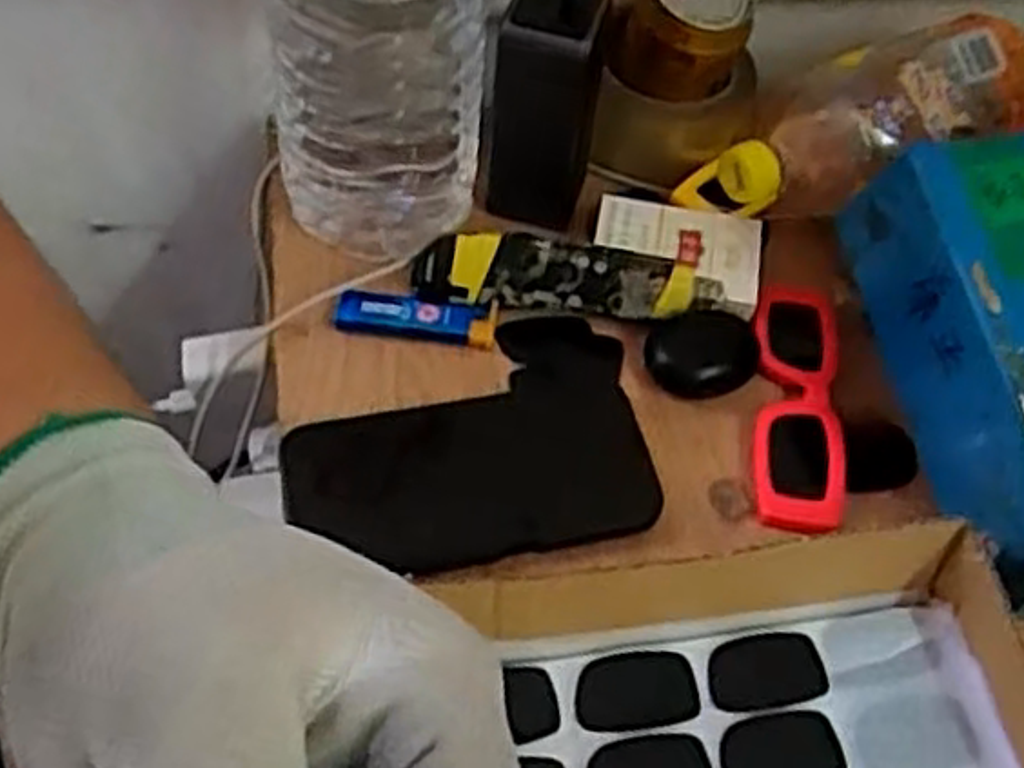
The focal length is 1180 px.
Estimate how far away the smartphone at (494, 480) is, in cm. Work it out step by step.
Edge pixels: (286, 517), (650, 454)
Physical span across the view ≈ 17.1 cm
Span in the image = √((650 - 286)² + (517 - 454)²) = 369 px
Depth = focal length · physical span / span in the image = 1180 · 17.1 / 369 = 54.7 cm
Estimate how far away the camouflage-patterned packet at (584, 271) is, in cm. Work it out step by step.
Edge pixels: (409, 269), (719, 298)
Physical span across the view ≈ 16.1 cm
Span in the image = √((719 - 409)² + (298 - 269)²) = 311 px
Depth = focal length · physical span / span in the image = 1180 · 16.1 / 311 = 61.1 cm
